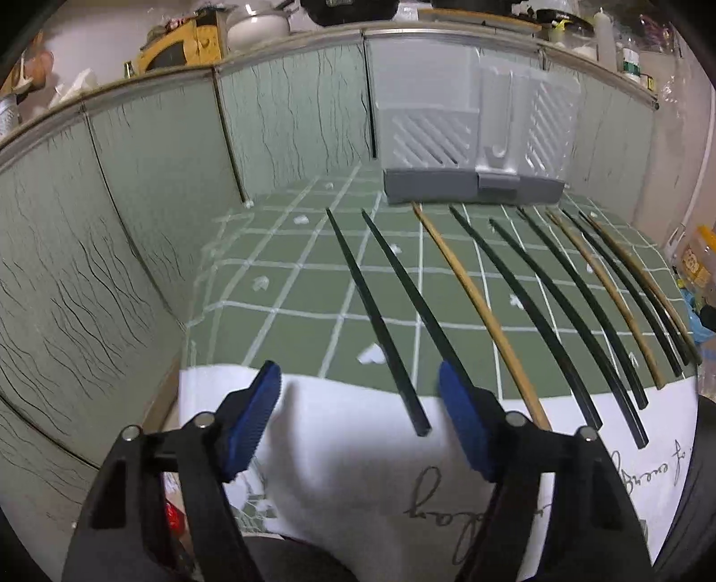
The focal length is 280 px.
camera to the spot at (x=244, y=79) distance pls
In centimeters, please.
54.6 centimeters.
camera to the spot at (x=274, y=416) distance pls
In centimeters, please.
12.8 centimeters.
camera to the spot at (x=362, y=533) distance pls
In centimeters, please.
8.1 centimeters.
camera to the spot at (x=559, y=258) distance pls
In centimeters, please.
20.1 centimeters.
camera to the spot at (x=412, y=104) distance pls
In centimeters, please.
22.8 centimeters.
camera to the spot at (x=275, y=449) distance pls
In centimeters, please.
11.4 centimeters.
